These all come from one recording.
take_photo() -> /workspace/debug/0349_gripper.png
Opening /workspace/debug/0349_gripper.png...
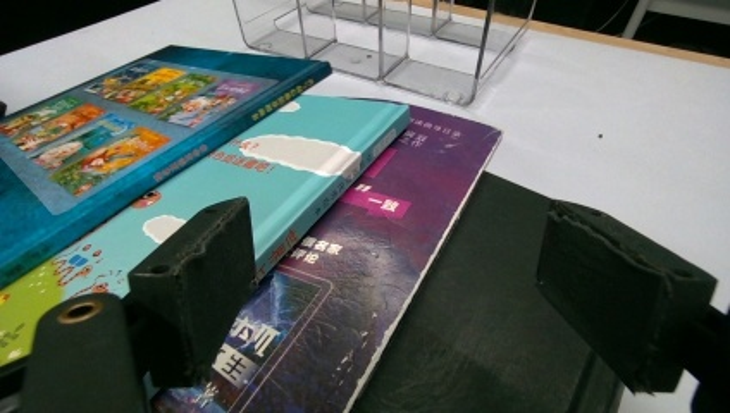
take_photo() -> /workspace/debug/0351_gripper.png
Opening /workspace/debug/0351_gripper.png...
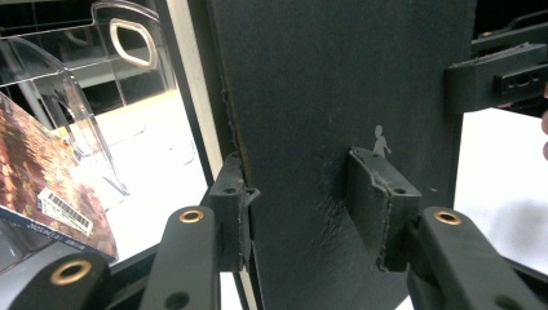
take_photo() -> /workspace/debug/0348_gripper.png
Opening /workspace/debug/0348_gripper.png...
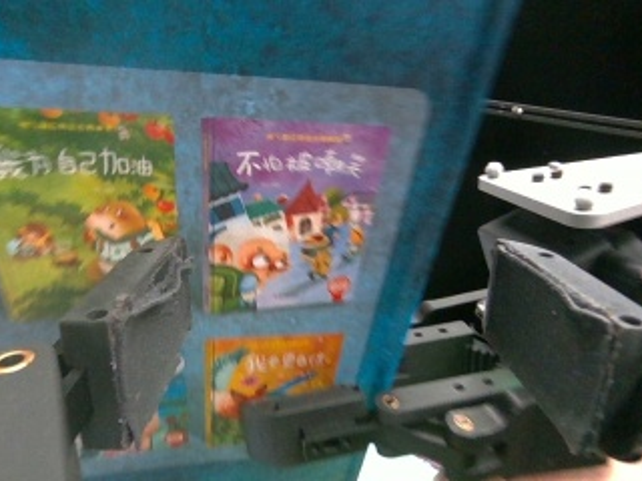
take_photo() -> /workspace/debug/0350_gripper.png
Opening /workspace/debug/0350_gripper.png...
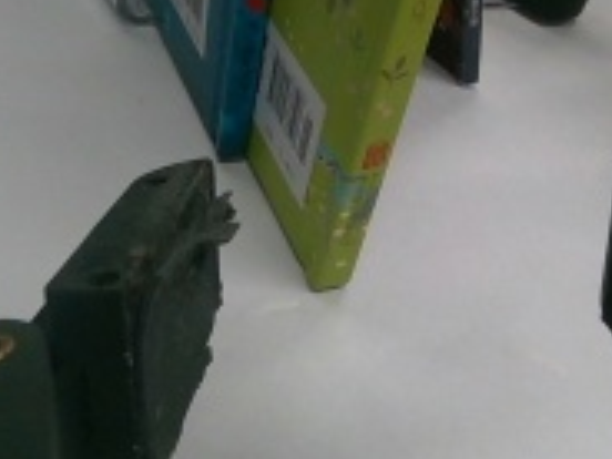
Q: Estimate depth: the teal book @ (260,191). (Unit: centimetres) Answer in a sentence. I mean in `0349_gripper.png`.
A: Its depth is about 15.7 centimeters.
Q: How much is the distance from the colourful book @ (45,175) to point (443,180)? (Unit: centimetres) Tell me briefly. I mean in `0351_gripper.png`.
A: Roughly 26.2 centimeters in a straight line.
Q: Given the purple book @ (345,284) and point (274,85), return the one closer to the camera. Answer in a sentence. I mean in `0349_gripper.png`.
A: The purple book @ (345,284) is in front.
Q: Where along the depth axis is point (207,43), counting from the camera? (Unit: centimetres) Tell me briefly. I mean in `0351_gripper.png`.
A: Somewhere near 7.6 centimeters.
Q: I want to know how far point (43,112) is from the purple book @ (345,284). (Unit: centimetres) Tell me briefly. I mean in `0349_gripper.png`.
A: Approximately 27.6 centimeters.
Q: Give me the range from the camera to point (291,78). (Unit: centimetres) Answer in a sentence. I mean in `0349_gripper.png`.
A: Its depth is about 23.2 centimeters.
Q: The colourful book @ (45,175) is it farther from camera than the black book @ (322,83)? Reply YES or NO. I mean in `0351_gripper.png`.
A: YES
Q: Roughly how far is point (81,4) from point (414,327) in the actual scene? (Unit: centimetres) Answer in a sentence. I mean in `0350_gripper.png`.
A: My estimate is 15.8 centimeters.
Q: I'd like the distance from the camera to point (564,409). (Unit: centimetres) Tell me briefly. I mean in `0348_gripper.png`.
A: Depth: 10.6 centimeters.
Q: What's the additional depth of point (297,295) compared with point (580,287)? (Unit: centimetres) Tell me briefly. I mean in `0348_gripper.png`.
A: Around 4.3 centimeters, I think.
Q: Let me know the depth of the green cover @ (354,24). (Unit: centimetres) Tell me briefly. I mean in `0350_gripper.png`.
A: Looks like 13.5 centimeters.
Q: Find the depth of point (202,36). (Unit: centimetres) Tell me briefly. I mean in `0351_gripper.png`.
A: 7.6 centimeters from the camera.
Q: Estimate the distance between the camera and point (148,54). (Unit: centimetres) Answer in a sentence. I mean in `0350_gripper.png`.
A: The depth is 23.1 centimeters.
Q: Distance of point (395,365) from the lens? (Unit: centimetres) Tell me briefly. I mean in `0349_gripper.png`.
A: Maybe 12.2 centimeters.
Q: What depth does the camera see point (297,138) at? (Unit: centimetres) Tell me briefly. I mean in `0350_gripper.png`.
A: Close to 16.8 centimeters.
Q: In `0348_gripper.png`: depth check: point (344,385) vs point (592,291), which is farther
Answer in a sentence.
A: Point (344,385) is more distant.
